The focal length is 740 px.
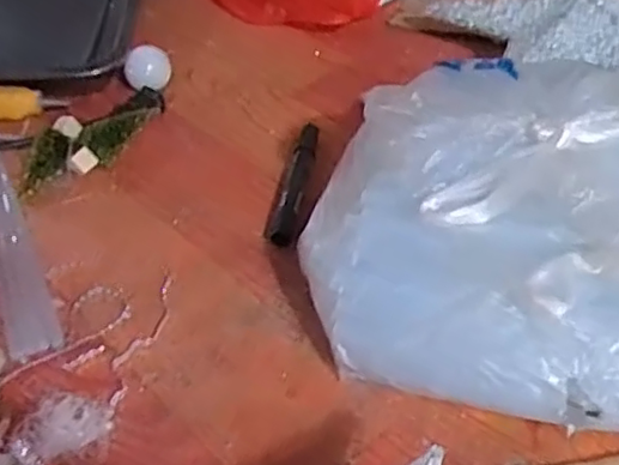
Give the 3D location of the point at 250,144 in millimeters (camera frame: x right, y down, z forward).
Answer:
(-46, -68, 578)

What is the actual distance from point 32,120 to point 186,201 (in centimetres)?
18.1

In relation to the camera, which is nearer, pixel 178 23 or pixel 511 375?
pixel 511 375

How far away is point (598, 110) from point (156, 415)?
0.992ft

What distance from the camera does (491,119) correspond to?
429 mm

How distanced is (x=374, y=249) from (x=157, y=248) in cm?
15.9

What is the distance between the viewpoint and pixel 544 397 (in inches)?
14.03

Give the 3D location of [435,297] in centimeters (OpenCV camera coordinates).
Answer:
(6.5, 3.4, 37.9)

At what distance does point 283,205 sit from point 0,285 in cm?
18.8

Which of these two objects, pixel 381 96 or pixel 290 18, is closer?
pixel 381 96

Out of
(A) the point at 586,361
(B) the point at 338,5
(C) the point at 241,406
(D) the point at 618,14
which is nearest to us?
(A) the point at 586,361

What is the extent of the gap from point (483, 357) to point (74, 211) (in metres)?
0.30

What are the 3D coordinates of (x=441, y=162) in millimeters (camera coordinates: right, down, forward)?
(73, -39, 409)

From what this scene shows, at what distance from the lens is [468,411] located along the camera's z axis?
1.272ft

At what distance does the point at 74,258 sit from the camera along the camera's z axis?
468 mm

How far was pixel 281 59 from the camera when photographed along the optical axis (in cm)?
68.6

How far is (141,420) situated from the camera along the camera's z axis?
1.271ft

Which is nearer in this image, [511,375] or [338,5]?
[511,375]

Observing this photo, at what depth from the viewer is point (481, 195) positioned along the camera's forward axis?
1.287ft

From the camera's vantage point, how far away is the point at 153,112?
0.60 meters

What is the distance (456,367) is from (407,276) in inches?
2.08

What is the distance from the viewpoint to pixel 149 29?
729 mm

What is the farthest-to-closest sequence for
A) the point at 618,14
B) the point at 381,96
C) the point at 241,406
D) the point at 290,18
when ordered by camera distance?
the point at 290,18 → the point at 618,14 → the point at 381,96 → the point at 241,406
